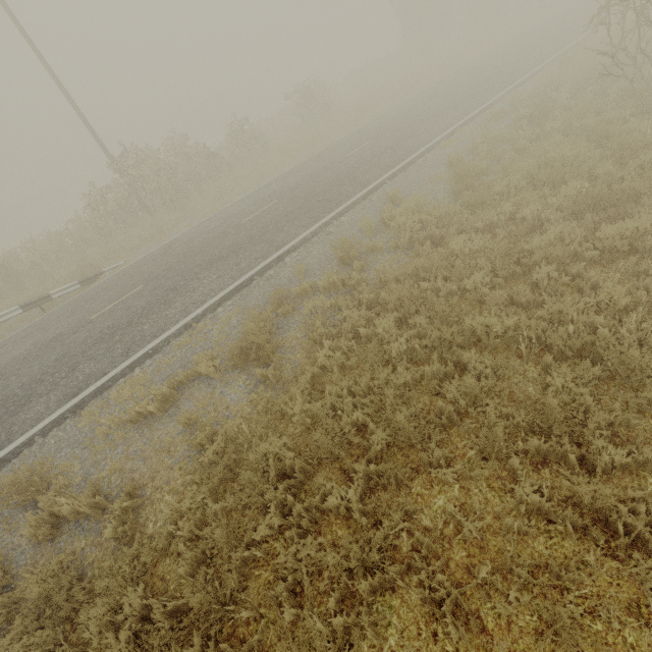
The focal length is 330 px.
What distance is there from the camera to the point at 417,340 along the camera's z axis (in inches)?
204

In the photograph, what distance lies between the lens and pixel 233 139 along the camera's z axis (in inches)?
848

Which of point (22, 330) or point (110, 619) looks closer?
point (110, 619)

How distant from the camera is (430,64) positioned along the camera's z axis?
27.2 m

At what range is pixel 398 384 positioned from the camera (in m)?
4.78

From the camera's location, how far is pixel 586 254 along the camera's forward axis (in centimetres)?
554

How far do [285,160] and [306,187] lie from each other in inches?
311

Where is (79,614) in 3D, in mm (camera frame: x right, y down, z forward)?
(-2818, 3308, 3734)

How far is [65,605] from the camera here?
3.86 metres

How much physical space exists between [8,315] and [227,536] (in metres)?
13.4

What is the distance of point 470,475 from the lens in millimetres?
3691

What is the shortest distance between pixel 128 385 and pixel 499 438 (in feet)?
23.2

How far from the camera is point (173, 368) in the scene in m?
7.07

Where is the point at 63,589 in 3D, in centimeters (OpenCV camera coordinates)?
(-330, 332, 411)

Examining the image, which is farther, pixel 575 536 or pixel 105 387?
pixel 105 387

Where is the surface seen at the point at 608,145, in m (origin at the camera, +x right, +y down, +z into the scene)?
(7.06, -4.52, 8.14)

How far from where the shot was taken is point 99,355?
26.7 ft

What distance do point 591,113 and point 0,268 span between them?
24322 mm

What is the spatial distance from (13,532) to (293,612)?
16.3 ft

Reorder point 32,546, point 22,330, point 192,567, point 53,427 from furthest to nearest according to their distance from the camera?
point 22,330, point 53,427, point 32,546, point 192,567

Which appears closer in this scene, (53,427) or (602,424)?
(602,424)

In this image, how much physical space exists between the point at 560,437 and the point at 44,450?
8.70m

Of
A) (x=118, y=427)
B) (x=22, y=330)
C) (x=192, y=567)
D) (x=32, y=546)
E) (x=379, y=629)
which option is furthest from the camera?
(x=22, y=330)
